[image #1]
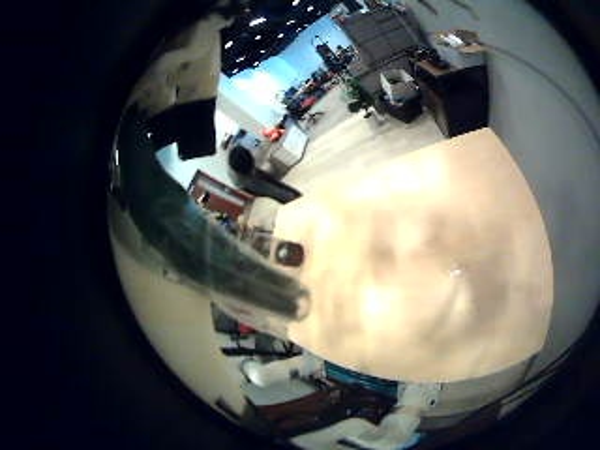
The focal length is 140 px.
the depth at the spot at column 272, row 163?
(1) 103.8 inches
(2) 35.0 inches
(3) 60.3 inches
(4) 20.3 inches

1

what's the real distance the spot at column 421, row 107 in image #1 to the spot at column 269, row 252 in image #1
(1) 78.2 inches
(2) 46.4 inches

1

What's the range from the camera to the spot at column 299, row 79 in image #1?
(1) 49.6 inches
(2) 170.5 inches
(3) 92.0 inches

2

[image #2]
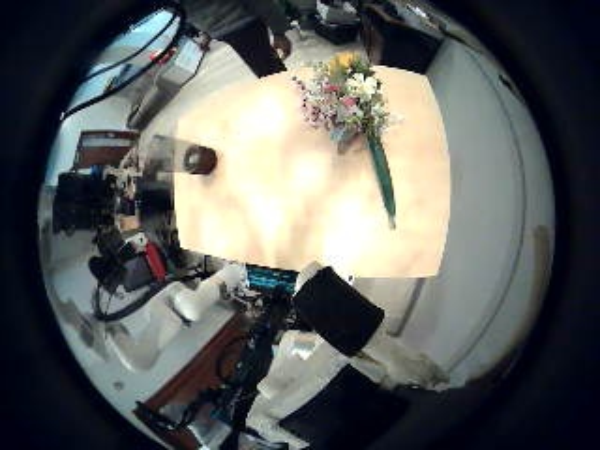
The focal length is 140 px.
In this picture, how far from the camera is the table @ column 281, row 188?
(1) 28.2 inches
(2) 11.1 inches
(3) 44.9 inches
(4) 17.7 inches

4

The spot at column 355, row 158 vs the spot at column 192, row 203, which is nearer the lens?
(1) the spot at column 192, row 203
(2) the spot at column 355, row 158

2

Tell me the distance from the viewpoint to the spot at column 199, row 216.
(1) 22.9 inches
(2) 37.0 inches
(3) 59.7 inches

1

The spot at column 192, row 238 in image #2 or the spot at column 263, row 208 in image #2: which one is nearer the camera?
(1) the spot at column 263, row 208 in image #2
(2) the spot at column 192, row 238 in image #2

1

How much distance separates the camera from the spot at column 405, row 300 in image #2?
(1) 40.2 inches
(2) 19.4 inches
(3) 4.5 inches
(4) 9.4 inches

1

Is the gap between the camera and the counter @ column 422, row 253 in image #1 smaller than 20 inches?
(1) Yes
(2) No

1

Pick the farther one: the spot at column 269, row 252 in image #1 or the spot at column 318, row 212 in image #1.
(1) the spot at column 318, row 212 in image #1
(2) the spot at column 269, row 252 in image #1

1

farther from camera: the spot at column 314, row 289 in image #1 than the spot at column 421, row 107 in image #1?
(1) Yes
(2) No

2

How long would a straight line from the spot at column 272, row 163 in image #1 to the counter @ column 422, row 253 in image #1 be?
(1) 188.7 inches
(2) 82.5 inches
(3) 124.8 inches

3

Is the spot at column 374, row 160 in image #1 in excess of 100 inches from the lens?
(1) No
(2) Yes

1

